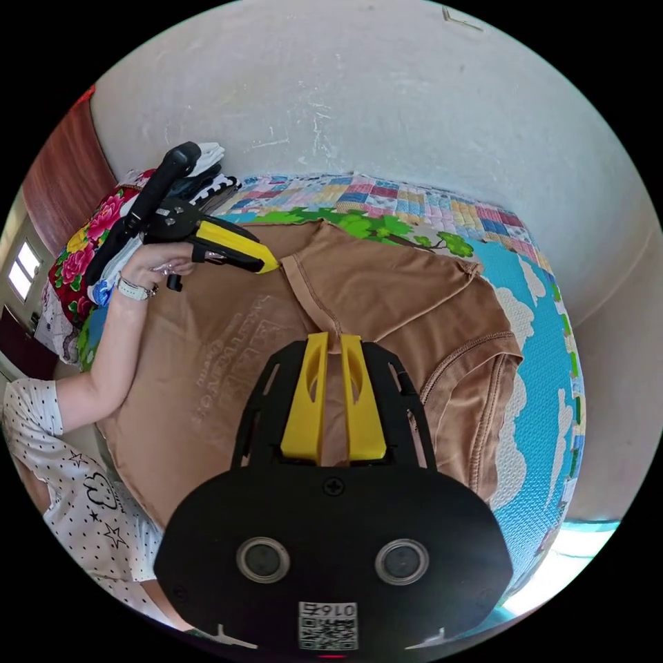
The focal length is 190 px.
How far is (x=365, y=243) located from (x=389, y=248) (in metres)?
0.051

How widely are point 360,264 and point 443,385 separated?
248 mm

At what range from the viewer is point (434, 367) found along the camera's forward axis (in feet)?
0.776

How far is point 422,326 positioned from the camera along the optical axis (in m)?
0.269

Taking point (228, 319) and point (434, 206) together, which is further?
point (434, 206)

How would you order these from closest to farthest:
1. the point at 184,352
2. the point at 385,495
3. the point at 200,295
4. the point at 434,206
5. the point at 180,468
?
the point at 385,495, the point at 180,468, the point at 184,352, the point at 200,295, the point at 434,206

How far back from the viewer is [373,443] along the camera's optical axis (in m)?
0.061

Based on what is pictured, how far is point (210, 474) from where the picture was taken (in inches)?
7.79

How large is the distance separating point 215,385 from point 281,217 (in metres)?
0.487

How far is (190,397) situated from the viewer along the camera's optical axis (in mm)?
260

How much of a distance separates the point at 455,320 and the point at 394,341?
0.354ft

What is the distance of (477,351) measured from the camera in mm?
227

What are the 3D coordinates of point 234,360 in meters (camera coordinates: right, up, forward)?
(-0.158, -0.038, 0.283)

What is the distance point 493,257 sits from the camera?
1.123ft

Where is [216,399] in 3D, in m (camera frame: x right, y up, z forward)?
(-0.178, -0.095, 0.254)

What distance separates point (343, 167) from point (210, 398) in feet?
2.969

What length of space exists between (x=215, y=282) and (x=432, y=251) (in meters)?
0.491

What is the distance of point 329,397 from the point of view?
0.236 metres

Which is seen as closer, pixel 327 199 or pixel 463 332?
pixel 463 332

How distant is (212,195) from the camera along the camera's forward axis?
2.066 feet

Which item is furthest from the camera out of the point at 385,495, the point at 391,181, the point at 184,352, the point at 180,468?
the point at 391,181

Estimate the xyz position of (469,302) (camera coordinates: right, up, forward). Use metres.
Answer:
(0.225, 0.057, 0.275)

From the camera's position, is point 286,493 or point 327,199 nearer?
point 286,493
